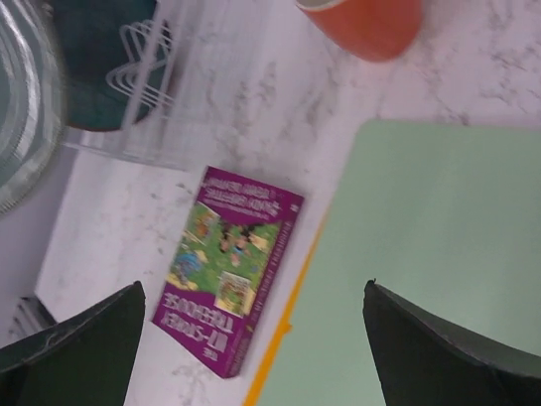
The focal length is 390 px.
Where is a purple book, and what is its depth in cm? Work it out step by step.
Position in the image: (238, 227)
Opposite edges: (192, 353), (256, 181)
Size in pixels = √((256 - 192)² + (353 - 181)²) = 184 px
Physical size ≈ 19.4 cm
Depth = focal length · physical size / size in pixels = 390 · 19.4 / 184 = 41.1 cm
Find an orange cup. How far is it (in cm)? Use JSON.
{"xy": [375, 30], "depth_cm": 30.0}
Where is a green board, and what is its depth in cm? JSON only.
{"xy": [457, 215], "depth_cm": 28.0}
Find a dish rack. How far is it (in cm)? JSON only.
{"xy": [214, 34], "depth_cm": 52.0}
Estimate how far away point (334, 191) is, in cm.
36.3
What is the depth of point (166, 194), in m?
0.533
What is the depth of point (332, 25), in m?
0.291
